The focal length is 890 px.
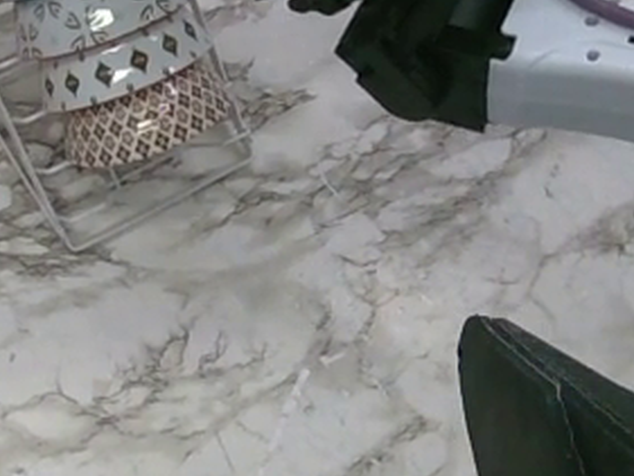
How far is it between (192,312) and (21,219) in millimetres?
139

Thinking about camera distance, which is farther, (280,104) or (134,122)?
(280,104)

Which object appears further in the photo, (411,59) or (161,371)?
(161,371)

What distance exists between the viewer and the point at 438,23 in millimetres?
408

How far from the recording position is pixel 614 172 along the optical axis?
0.743 meters

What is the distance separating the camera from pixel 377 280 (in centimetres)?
66.4

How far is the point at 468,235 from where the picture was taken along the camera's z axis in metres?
0.693

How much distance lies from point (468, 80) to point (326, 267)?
0.265 metres

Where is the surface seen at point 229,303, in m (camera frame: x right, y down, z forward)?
(-0.064, 0.047, 0.631)

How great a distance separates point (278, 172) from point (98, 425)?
0.229m

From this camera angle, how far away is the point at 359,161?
0.693m

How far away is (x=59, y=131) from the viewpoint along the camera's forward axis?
0.644 m

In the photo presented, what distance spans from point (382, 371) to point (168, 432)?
159mm

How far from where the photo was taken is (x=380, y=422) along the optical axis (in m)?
0.628

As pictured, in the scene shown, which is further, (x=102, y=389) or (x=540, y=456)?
(x=102, y=389)

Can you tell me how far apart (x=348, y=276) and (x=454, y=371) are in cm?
10.3

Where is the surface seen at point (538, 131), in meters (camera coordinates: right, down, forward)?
(0.179, -0.087, 0.739)

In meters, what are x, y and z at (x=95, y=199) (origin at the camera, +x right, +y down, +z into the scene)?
(-0.162, -0.028, 0.635)

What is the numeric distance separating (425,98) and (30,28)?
0.241 metres

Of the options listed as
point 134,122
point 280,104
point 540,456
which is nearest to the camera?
point 540,456

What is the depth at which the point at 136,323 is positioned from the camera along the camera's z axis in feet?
2.007

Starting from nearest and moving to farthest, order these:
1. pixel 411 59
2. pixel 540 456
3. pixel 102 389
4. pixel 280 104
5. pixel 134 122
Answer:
pixel 540 456
pixel 411 59
pixel 134 122
pixel 102 389
pixel 280 104

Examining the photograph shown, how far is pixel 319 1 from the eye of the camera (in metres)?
0.413
